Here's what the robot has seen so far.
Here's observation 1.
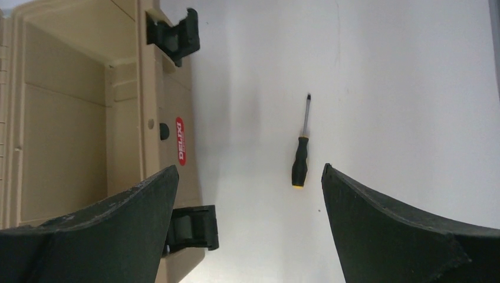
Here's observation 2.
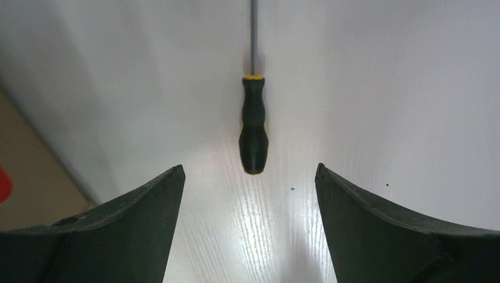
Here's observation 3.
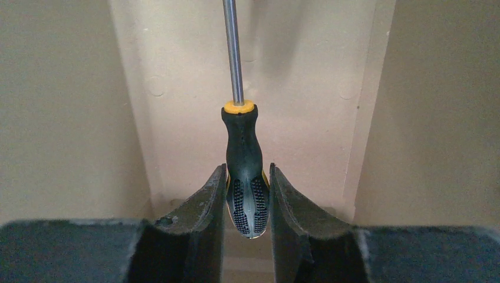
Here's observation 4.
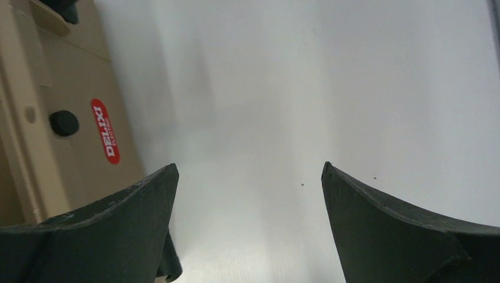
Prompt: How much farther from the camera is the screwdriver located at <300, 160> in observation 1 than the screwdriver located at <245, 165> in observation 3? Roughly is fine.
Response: 28 centimeters.

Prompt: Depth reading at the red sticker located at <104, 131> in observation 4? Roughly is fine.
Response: Roughly 29 centimeters.

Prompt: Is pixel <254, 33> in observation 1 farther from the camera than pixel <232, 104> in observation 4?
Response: Yes.

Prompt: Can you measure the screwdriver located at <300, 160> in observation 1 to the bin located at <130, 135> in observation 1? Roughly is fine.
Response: Roughly 34 centimeters.

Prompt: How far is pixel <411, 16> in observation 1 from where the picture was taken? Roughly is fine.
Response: Roughly 41 centimeters.

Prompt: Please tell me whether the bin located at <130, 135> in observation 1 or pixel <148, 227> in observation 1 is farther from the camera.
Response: The bin located at <130, 135> in observation 1.

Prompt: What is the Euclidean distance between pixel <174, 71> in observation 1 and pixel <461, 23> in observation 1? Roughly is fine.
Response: Roughly 45 centimeters.

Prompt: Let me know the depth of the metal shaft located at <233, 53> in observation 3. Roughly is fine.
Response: Roughly 11 centimeters.

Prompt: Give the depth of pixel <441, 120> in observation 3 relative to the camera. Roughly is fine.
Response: Roughly 12 centimeters.

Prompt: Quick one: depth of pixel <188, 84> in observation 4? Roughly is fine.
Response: Roughly 35 centimeters.

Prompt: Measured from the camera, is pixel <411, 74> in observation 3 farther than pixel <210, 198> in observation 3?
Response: Yes.

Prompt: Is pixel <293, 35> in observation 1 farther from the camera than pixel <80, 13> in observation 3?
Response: Yes.

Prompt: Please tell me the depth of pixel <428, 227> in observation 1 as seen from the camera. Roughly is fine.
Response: Roughly 6 centimeters.

